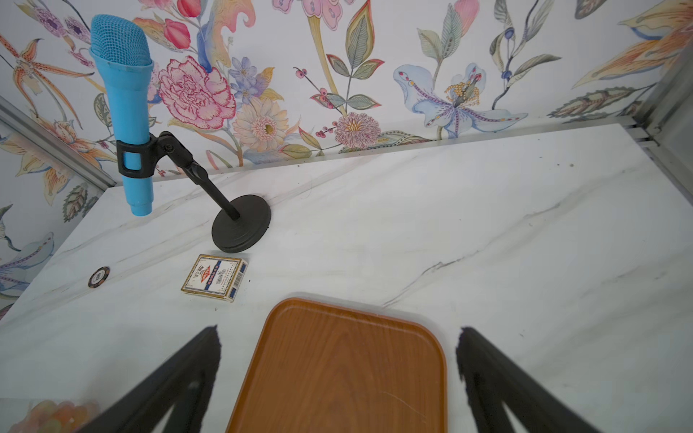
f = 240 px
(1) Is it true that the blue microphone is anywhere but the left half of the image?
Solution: No.
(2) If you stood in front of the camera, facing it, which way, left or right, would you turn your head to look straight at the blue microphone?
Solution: Right.
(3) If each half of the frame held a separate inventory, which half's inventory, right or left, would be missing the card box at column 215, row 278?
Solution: Right.
